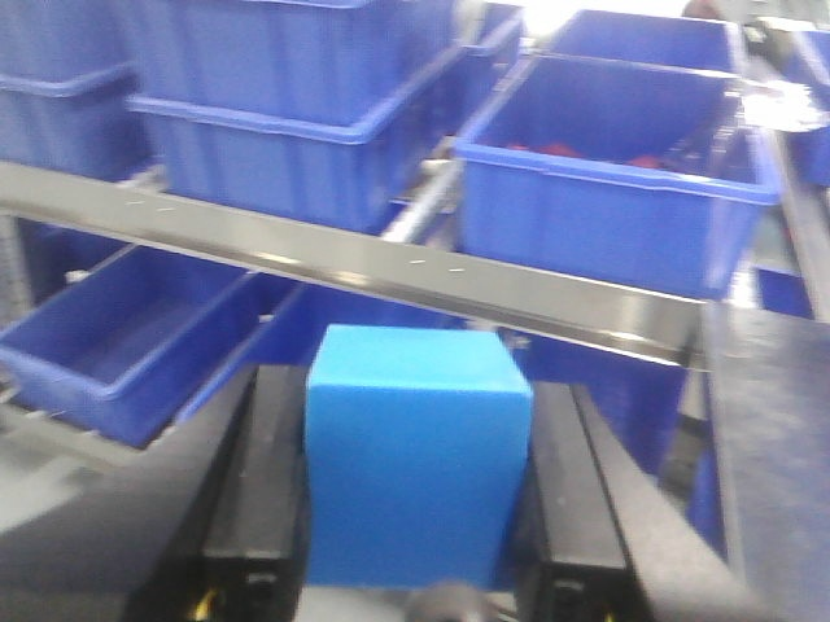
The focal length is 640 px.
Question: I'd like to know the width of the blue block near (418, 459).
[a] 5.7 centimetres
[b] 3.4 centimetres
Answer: b

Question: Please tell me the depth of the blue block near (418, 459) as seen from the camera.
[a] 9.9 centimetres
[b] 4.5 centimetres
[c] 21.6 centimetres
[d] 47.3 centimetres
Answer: a

